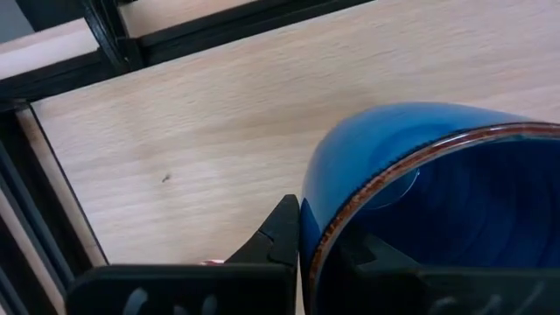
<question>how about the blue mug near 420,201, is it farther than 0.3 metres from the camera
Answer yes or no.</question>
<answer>no</answer>
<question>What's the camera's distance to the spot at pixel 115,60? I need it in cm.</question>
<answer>approx. 17.1 centimetres</answer>
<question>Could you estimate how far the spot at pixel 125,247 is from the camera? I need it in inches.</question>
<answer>approx. 7.5 inches</answer>
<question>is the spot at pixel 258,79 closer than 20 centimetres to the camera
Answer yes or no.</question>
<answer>yes</answer>
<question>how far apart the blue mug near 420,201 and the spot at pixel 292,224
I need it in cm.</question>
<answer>approx. 8.7 centimetres</answer>
